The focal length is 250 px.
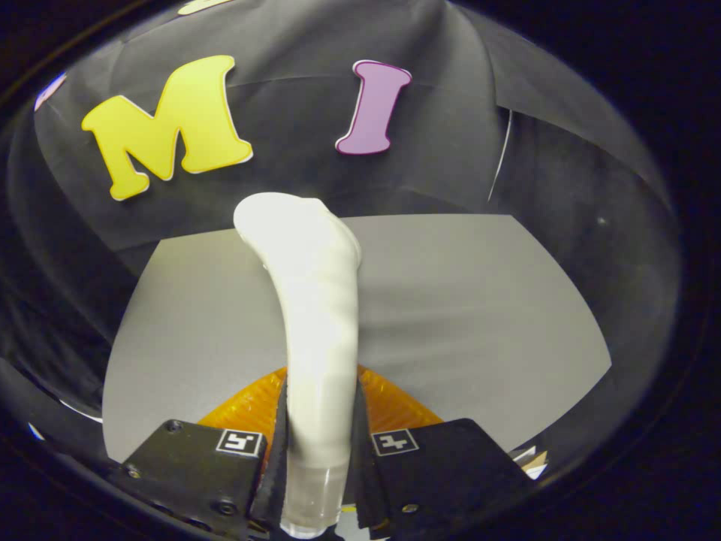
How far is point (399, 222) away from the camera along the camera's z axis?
334 millimetres

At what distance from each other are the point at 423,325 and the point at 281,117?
506mm

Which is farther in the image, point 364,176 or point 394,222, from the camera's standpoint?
point 364,176

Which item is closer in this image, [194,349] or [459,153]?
[194,349]

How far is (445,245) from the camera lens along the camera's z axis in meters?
0.303

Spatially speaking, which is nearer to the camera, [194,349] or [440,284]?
[194,349]

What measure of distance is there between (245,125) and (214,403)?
1.725ft

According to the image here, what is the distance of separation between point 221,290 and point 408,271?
0.196 meters

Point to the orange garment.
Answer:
[389, 402]

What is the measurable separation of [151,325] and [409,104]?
709 millimetres

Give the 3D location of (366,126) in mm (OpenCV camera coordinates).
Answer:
(29, -400, 504)

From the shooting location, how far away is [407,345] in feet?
0.639

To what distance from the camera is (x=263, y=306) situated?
8.24 inches

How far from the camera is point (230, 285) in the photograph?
8.82 inches

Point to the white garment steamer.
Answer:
[312,300]

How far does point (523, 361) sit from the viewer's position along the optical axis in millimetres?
182

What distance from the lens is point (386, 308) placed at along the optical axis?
222 millimetres

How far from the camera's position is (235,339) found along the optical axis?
0.181 metres

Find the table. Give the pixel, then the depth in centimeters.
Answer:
(475, 315), 22.1 centimeters

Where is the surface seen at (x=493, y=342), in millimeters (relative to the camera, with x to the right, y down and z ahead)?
(128, 74, 199)
